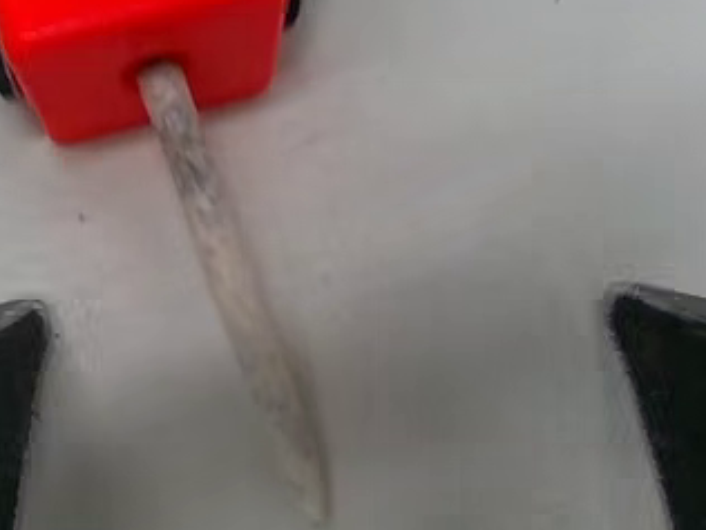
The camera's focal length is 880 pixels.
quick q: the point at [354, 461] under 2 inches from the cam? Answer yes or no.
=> No
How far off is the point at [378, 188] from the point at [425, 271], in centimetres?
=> 1.2 centimetres
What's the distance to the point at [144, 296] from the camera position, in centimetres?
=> 10.6 centimetres
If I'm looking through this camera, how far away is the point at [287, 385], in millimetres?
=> 104 millimetres
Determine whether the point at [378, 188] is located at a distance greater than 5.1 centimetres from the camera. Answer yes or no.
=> Yes
